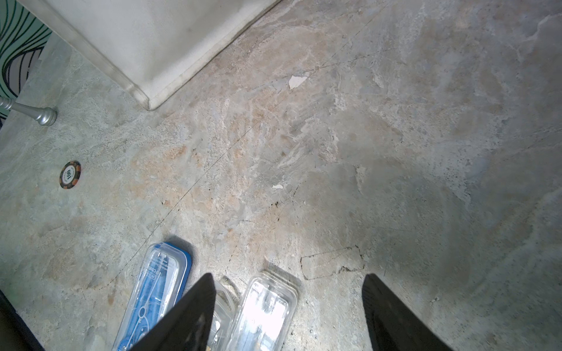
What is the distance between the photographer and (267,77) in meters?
0.236

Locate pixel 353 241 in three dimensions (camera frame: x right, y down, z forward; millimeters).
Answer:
(61, 56, 176)

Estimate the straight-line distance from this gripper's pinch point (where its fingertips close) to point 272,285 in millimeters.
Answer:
103

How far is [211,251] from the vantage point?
8.31 inches

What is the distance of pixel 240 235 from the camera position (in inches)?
8.11

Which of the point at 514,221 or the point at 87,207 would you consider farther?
the point at 87,207

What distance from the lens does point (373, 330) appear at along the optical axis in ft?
0.285

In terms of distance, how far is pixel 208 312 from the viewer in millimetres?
92

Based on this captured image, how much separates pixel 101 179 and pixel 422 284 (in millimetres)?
395

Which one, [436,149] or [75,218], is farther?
[75,218]

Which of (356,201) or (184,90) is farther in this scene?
(184,90)

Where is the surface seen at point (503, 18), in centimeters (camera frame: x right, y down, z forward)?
(19.6, -13.1, 17.7)

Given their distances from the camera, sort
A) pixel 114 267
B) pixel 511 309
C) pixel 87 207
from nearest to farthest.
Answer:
1. pixel 511 309
2. pixel 114 267
3. pixel 87 207

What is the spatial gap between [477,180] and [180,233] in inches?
11.38

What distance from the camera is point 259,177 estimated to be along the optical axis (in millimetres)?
213

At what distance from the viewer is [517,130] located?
0.521ft

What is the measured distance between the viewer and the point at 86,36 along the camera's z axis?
19.8cm

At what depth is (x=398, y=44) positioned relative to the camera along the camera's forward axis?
0.656ft

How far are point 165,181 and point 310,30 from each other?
0.245 m

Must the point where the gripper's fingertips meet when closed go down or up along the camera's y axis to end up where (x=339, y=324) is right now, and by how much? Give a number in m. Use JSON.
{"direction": "down", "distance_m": 0.068}

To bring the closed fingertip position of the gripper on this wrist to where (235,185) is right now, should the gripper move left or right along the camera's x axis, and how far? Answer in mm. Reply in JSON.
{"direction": "left", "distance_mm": 56}

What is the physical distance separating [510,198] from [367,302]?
0.500ft

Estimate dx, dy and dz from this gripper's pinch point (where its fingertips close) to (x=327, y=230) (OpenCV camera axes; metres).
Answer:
(0.038, -0.002, 0.089)

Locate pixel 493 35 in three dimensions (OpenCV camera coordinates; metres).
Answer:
(0.187, -0.116, 0.177)

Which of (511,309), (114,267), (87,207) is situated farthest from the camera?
(87,207)

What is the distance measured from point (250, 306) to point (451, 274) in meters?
0.171

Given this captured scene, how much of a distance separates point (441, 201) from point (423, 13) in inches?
6.95
